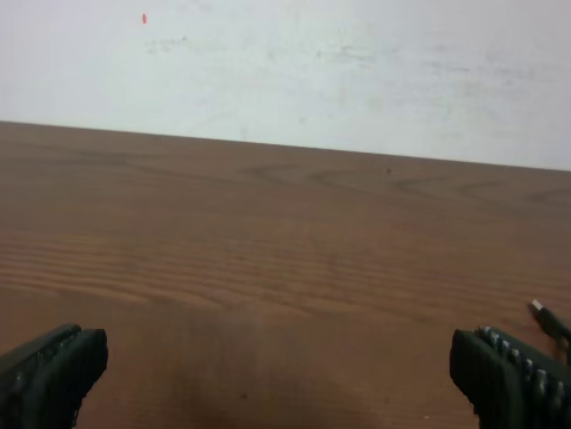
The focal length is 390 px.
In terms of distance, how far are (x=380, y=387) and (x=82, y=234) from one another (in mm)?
315

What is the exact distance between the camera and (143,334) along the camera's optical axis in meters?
0.294

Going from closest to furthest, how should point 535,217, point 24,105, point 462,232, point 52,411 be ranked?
point 52,411 → point 462,232 → point 535,217 → point 24,105

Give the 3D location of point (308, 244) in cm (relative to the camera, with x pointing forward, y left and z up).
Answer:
(40.5, -2.4, -3.2)

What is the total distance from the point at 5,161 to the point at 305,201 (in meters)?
0.401

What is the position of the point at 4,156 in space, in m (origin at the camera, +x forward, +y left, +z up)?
(0.514, 0.381, 0.078)

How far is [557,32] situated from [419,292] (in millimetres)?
426

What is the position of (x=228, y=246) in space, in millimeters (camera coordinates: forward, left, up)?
(393, 58, -32)

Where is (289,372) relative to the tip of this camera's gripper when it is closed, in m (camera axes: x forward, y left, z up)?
(0.181, -0.005, -0.079)

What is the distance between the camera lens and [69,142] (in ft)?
1.852

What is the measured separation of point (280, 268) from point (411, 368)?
0.144 meters

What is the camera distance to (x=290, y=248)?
39.7 centimetres

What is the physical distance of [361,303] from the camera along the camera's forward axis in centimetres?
34.1

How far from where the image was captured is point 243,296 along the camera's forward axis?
336 mm

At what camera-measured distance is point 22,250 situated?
36.0 cm

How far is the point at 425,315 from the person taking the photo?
334 millimetres

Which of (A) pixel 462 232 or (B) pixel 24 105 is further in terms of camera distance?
(B) pixel 24 105

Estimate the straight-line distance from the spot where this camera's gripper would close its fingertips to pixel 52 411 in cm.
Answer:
5.0

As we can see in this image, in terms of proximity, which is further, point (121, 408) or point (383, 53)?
point (383, 53)

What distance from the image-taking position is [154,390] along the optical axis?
0.257 meters

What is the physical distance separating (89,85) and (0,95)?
14.6 centimetres

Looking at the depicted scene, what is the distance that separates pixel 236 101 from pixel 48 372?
53.4 centimetres

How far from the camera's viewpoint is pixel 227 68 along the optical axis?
0.546m

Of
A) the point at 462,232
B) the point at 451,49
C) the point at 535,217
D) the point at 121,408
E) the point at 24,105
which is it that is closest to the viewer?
the point at 121,408

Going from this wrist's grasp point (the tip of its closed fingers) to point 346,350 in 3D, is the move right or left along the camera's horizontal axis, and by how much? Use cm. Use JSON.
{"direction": "right", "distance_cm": 4.9}

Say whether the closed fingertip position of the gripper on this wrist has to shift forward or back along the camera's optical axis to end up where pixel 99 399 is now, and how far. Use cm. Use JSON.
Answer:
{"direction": "forward", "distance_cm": 15.2}

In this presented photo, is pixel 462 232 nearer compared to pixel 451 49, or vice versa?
pixel 462 232
